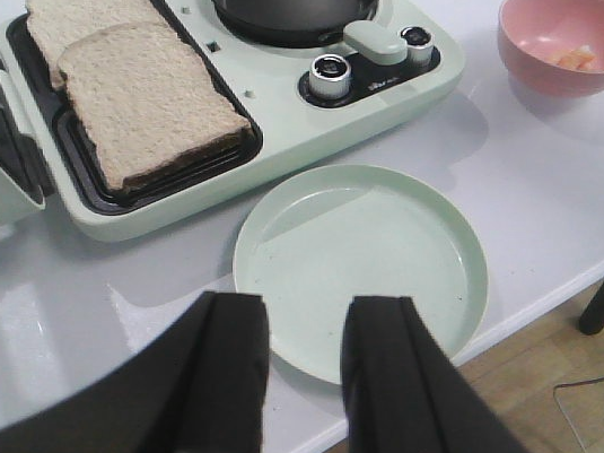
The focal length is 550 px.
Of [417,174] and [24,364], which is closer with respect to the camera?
[24,364]

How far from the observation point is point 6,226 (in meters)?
0.44

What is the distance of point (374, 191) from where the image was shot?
0.46 meters

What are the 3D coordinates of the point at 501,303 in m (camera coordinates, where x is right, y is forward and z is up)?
(0.148, 0.411, -0.057)

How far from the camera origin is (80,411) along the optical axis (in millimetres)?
72

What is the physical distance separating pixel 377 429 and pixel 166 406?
0.03 metres

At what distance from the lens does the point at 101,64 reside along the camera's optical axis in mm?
420

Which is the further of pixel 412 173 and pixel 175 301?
pixel 412 173

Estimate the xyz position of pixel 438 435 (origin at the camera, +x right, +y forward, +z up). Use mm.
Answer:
(18, 75, -28)

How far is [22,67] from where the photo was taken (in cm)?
45.7

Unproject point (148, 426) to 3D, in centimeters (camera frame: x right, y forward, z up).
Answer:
(-1.9, 7.0, -2.4)

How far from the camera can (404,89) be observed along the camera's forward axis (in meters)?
0.45

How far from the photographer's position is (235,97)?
44.1cm

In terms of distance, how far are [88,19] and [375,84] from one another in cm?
25.3

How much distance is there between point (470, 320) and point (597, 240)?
142mm

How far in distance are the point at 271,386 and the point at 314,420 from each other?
0.04 m

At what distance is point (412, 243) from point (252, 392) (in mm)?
356

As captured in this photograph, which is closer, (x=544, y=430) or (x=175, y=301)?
(x=175, y=301)

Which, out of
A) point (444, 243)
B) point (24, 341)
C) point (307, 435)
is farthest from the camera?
point (444, 243)

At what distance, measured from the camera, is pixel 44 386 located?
1.226 feet

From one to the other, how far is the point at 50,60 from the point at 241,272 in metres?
0.23

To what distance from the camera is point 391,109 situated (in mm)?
443

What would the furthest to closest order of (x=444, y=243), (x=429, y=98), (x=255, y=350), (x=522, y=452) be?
1. (x=429, y=98)
2. (x=444, y=243)
3. (x=255, y=350)
4. (x=522, y=452)
